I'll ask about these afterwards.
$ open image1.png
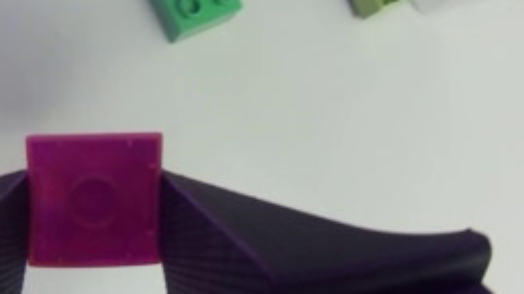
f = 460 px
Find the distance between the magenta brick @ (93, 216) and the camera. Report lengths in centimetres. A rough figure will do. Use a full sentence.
The distance between the lens and the magenta brick @ (93, 216) is 10 cm.

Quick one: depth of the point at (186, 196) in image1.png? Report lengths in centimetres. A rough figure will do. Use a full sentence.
The range from the camera to the point at (186, 196) in image1.png is 8 cm.

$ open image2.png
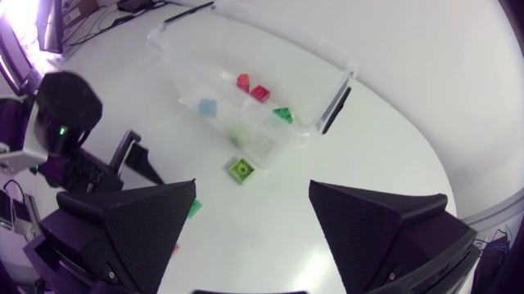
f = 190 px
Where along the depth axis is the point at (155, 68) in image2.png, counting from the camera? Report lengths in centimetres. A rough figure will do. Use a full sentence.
The estimated depth of the point at (155, 68) in image2.png from the camera is 42 cm.

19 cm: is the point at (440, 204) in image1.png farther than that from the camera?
yes

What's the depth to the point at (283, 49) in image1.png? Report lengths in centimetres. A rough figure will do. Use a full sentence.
The photo places the point at (283, 49) in image1.png at a depth of 22 cm.

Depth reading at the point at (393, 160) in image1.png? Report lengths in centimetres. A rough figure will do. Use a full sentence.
The camera sees the point at (393, 160) in image1.png at a depth of 24 cm.

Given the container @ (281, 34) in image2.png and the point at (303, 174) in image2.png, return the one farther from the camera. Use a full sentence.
For the container @ (281, 34) in image2.png versus the point at (303, 174) in image2.png, the deeper object is the point at (303, 174) in image2.png.

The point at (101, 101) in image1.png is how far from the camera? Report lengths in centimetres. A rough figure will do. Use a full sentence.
The distance from the camera to the point at (101, 101) in image1.png is 18 cm.

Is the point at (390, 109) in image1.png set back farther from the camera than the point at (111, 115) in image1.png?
yes

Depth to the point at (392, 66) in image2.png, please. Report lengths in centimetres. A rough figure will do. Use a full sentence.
Looking through the camera, the point at (392, 66) in image2.png is about 39 cm away.

